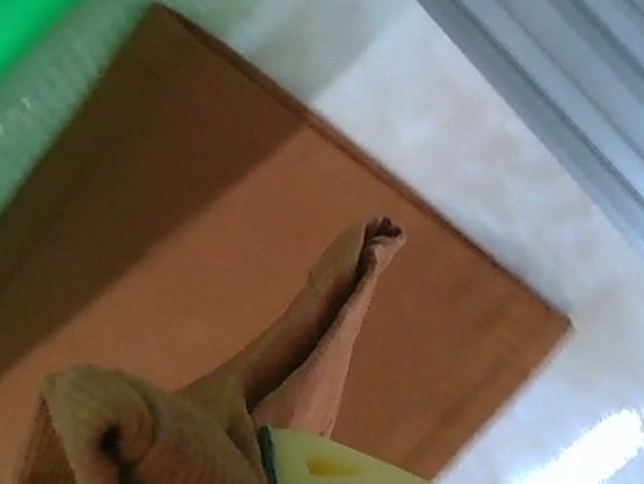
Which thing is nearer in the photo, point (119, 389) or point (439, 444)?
point (119, 389)

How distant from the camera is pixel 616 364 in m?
0.271

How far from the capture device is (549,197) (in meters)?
0.261

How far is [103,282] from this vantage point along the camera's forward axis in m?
0.267

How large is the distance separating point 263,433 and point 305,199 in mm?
174

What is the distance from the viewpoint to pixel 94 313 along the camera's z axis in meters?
0.269

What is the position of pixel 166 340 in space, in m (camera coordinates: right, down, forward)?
(-0.057, 0.035, 0.271)

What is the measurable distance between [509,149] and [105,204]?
0.462ft

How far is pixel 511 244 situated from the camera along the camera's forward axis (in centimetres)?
26.4

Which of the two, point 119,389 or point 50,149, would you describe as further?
point 50,149

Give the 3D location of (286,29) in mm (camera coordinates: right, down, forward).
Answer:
(-12, -72, 250)

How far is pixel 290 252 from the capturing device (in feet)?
0.867

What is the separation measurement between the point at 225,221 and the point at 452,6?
108mm

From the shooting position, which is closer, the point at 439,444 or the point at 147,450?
the point at 147,450

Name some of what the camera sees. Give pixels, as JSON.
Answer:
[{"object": "hem", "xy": [294, 338]}]

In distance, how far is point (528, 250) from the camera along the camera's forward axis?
0.264m

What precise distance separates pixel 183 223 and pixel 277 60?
0.066m

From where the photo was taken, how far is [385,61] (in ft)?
0.828
